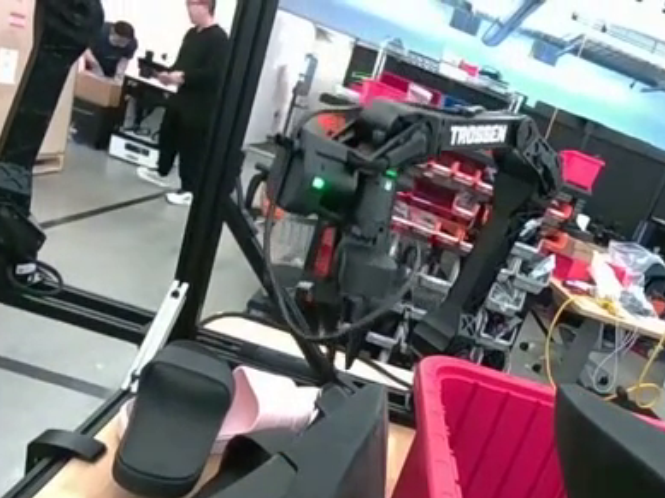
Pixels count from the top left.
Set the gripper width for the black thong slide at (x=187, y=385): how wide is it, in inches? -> I'd estimate 3.4in.
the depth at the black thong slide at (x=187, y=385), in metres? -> It's 0.575m away.
